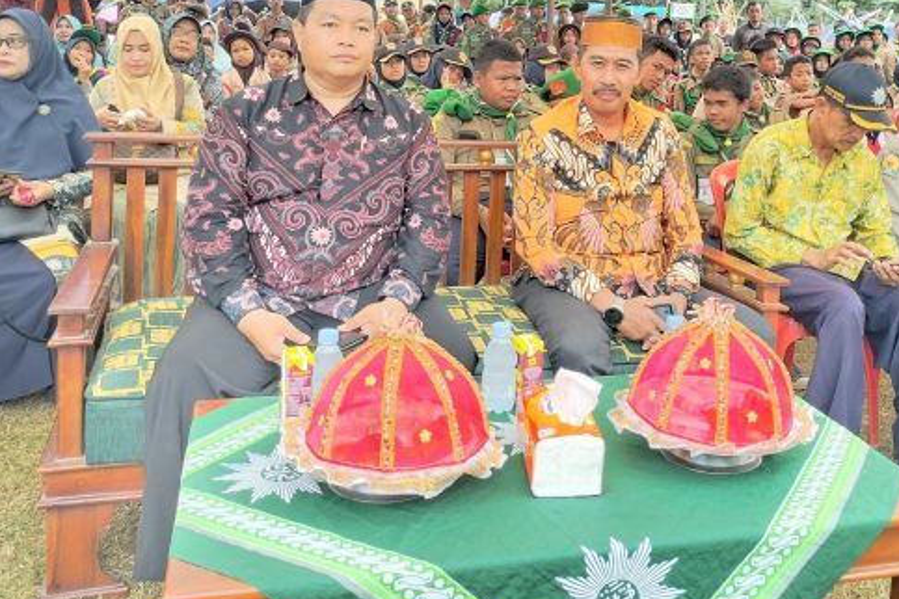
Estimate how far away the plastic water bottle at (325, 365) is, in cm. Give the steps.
Edge pixels: (318, 331), (314, 397)
True size ≈ 14.0 cm
Size in pixels = √((318 - 314)² + (397 - 331)²) = 66 px
Focal length ≈ 990 px
Distance = focal length × true size / size in pixels = 990 × 14.0 / 66 = 210.0 cm
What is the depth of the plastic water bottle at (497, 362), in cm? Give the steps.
Edge pixels: (499, 321), (498, 415)
True size ≈ 21.8 cm
Size in pixels = √((499 - 498)² + (415 - 321)²) = 94 px
Distance = focal length × true size / size in pixels = 990 × 21.8 / 94 = 229.6 cm
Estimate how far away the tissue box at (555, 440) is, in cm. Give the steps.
Edge pixels: (547, 388), (547, 497)
True size ≈ 20.1 cm
Size in pixels = 497 - 388 = 109 px
Distance = focal length × true size / size in pixels = 990 × 20.1 / 109 = 182.6 cm
